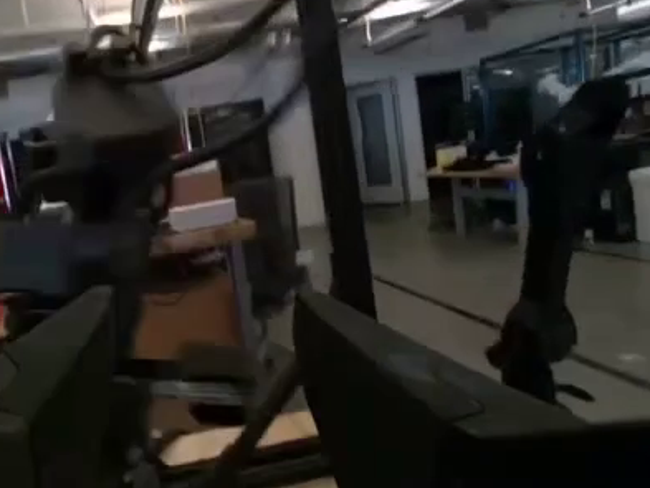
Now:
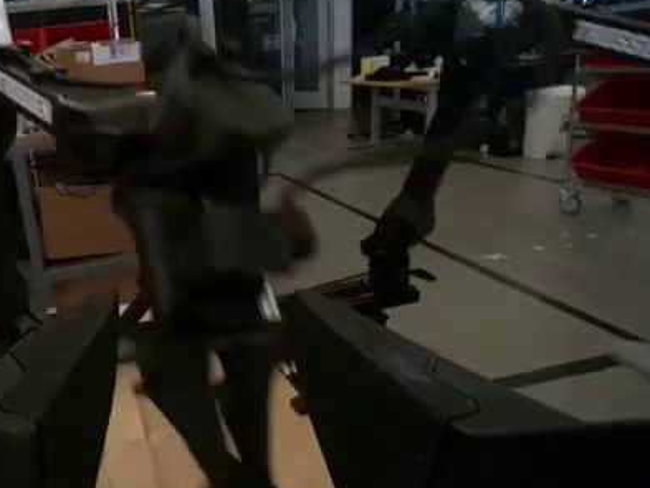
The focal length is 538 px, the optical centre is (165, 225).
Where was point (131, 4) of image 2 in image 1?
[200, 115]
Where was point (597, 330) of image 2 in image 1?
out of view
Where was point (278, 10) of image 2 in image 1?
[347, 110]
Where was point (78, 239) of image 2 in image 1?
[162, 347]
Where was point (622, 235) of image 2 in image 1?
out of view
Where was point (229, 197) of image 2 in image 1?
moved
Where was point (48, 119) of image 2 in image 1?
moved
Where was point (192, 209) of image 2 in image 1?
moved
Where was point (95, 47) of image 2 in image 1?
hidden
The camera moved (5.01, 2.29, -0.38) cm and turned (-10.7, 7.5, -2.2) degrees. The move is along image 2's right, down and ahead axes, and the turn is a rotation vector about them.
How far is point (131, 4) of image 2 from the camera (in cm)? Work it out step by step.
Match in image 1: (200, 115)
Lens distortion: small
Without the rotation = (200, 115) rotated by (10.7, -7.5, 2.2) degrees = (136, 5)
Shift in x = 136 - 131 = 5 px, too small to triangulate
Depth ≈ 508.9 cm
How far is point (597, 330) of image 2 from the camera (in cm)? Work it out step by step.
Match in image 1: out of view, so can't triangulate
Depth ≈ 225.4 cm
